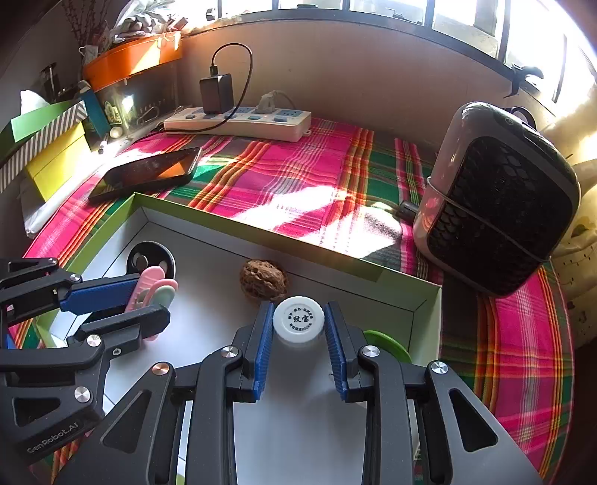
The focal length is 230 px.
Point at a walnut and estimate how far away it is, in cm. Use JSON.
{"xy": [264, 280], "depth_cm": 12.3}
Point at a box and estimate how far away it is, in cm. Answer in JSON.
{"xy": [299, 415], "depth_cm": 10.2}
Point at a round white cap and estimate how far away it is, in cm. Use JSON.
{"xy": [299, 315], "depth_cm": 11.4}
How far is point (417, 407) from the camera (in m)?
0.062
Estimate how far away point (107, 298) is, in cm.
9.6
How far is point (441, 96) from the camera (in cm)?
26.0
